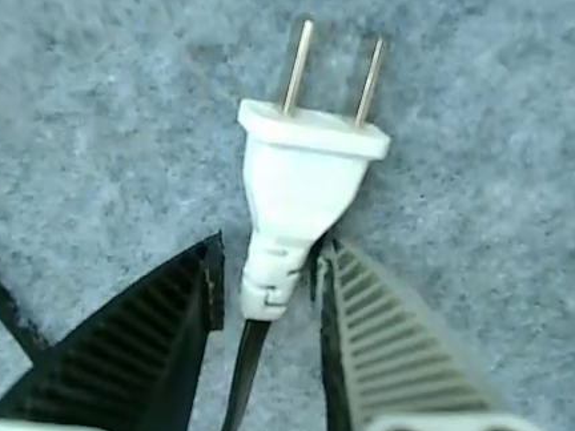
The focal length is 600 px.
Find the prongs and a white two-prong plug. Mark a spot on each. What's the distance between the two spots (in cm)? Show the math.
Prongs: at (297, 61), depth ≈ 10.0 cm
White two-prong plug: at (305, 162), depth ≈ 10.1 cm
Difference across the image ≈ 1.7 cm
Depth difference = 10.1 − 10.0 = 0.1 cm
Straight-line distance = √(difference across the image² + depth difference²) = √(1.7² + 0.1²) = 1.7 cm
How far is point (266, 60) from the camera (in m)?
0.100
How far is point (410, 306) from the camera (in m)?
0.100
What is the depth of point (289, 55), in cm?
10.0
